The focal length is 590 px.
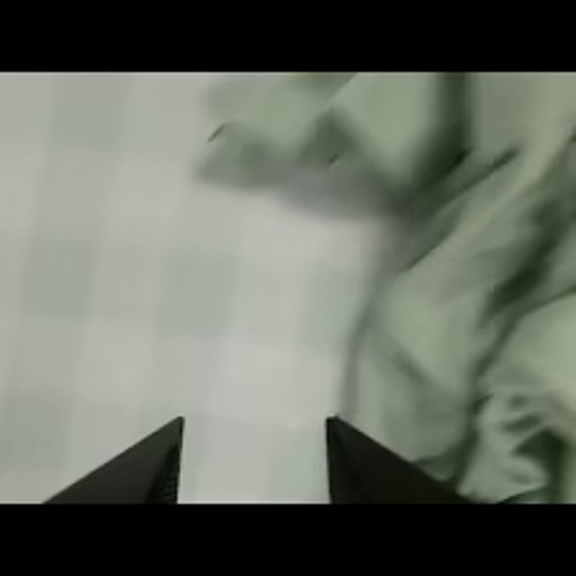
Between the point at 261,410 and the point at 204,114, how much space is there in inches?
6.71

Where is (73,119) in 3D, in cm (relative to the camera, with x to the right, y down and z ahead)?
(-9.8, -11.1, 32.7)

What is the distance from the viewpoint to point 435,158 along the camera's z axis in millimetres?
305

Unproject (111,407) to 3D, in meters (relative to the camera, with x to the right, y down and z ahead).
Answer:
(-0.081, 0.051, 0.343)

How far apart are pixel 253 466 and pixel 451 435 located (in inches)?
4.42

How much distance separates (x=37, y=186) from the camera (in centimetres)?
33.0

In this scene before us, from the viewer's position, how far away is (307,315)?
1.098 ft

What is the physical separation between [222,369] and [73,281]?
99 mm

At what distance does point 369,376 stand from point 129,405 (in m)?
0.138

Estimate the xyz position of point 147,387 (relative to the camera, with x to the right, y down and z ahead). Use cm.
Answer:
(-5.9, 3.9, 34.2)

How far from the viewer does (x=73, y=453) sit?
346 millimetres

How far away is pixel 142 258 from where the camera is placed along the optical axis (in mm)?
333

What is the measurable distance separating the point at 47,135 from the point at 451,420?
0.880ft

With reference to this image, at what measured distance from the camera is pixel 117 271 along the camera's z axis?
0.335 m

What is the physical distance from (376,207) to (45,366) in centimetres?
21.1

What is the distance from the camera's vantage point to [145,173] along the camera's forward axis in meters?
0.327

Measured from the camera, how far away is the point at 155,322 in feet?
1.107

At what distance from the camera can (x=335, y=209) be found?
1.073 ft
